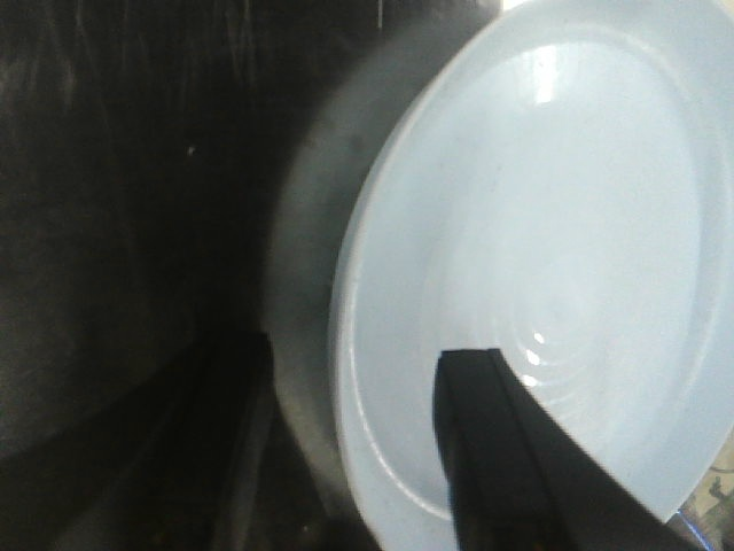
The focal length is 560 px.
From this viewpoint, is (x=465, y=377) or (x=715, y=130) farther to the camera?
(x=715, y=130)

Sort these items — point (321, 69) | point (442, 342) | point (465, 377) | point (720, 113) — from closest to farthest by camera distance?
point (465, 377)
point (321, 69)
point (442, 342)
point (720, 113)

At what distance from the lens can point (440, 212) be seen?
5.42 inches

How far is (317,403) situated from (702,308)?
6.25 inches

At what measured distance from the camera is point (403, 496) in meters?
0.15

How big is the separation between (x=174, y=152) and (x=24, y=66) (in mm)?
27

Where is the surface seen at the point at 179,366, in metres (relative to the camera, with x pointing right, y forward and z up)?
(-0.029, 0.095, -0.020)

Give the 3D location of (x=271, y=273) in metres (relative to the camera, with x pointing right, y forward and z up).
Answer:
(-0.018, 0.121, -0.005)

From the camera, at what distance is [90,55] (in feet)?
0.32

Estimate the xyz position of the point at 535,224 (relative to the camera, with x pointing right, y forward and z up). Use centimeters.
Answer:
(5.0, 15.6, 0.6)

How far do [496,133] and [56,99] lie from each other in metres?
0.10

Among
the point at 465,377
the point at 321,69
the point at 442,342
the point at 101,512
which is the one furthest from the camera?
the point at 442,342

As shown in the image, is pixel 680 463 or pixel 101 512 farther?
pixel 680 463

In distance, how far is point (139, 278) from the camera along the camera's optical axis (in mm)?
108

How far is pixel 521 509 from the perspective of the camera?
6.8 cm

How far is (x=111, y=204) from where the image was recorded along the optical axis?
0.10 metres

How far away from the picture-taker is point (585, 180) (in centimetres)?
16.2

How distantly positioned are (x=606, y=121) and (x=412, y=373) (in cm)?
9.0

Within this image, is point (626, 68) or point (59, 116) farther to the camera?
point (626, 68)

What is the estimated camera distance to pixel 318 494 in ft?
0.47

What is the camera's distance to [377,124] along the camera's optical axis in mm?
128

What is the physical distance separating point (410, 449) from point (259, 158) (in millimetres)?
85
